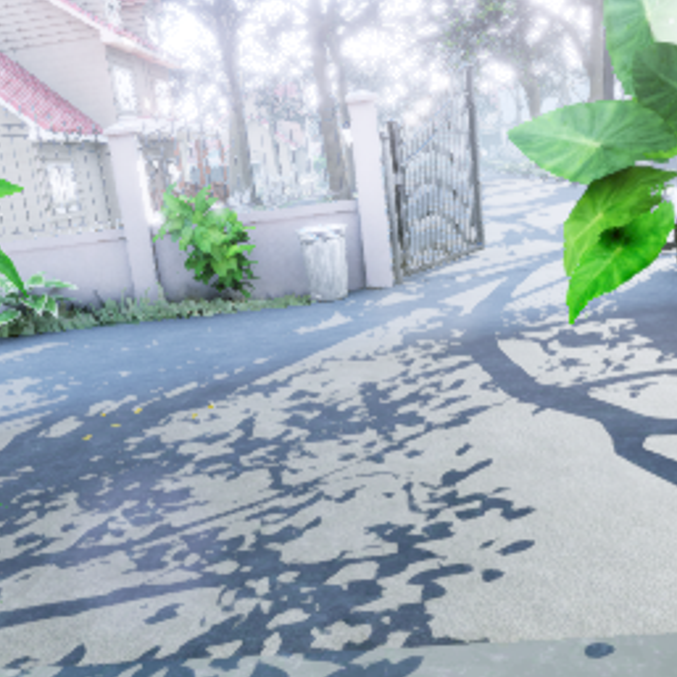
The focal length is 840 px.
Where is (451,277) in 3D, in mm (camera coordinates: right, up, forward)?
(1566, 810, 11963)

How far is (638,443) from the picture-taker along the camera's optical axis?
486cm

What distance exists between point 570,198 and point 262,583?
2160 cm

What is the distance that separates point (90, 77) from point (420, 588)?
90.8ft

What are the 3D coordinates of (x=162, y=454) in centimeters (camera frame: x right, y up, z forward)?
(-120, -80, 564)

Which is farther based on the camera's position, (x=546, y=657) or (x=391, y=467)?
(x=391, y=467)

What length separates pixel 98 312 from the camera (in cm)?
1147

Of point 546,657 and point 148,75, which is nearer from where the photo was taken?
point 546,657

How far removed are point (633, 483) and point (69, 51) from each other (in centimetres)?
2761

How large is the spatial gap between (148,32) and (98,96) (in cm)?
663

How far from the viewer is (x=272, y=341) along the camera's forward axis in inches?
356

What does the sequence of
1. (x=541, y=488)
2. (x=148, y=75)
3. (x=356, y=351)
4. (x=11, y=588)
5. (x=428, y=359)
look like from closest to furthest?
(x=11, y=588) → (x=541, y=488) → (x=428, y=359) → (x=356, y=351) → (x=148, y=75)

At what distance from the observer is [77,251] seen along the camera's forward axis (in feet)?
39.7

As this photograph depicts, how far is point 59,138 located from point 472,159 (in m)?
14.6

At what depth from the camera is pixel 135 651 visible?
3218mm

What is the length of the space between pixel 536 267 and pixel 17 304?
731cm

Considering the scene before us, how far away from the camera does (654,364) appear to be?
644 centimetres

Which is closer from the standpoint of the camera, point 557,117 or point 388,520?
point 557,117

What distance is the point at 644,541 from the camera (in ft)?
12.1

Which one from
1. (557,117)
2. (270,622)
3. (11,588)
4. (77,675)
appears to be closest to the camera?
(557,117)

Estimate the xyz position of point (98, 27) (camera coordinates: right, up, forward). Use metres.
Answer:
(-7.68, 9.81, 27.43)

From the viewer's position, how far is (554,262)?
1231cm

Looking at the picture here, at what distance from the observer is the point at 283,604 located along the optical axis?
3.47m
